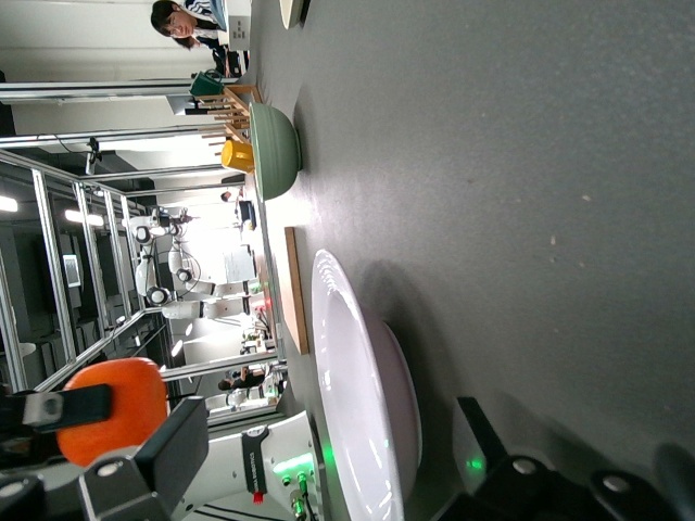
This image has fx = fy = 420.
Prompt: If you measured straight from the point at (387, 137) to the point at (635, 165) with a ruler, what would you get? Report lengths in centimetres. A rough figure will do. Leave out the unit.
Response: 16

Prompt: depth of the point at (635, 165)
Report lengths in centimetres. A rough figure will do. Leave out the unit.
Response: 10

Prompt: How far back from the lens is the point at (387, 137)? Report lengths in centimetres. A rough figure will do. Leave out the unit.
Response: 24

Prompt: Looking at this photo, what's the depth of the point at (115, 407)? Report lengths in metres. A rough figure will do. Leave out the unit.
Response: 0.31

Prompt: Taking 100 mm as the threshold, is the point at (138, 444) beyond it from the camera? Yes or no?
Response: Yes.

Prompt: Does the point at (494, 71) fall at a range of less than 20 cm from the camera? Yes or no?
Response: Yes.

